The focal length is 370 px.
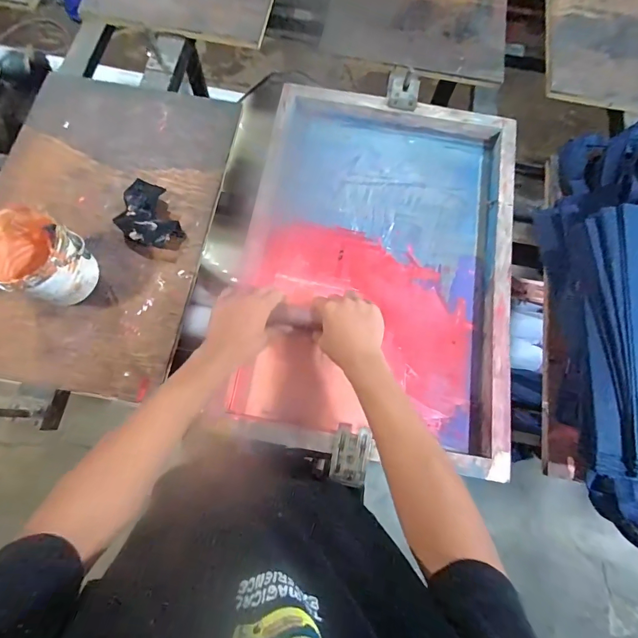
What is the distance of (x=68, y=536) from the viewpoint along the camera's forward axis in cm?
31.8

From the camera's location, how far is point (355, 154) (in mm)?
713

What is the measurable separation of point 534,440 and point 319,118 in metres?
1.500

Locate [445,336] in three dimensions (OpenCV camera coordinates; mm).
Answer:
(213, 29, 629)

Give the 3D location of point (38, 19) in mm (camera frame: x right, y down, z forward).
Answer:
(-1472, -1575, 1960)

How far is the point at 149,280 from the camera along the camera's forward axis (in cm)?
64.2

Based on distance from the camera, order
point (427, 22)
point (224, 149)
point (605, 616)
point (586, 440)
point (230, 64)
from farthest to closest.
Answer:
point (230, 64), point (605, 616), point (427, 22), point (224, 149), point (586, 440)

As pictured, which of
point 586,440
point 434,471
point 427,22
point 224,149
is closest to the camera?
point 434,471

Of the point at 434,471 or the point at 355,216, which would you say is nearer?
the point at 434,471

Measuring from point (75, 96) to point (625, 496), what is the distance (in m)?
1.163

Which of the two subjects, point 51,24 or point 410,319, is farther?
point 51,24

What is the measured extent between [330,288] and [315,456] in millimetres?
272

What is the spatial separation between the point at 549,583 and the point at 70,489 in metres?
2.023

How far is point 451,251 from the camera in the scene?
67.7 centimetres

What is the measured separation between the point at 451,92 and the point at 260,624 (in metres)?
1.657

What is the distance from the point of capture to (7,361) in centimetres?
59.5

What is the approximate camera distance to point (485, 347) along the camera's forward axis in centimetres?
61.4

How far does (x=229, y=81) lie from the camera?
2.005 m

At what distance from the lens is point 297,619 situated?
0.847 ft

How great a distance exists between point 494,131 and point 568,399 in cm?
52.1

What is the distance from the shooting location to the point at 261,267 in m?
0.648

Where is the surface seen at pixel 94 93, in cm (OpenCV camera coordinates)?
(-44.8, -45.0, 74.4)

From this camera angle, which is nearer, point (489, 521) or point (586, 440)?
point (586, 440)
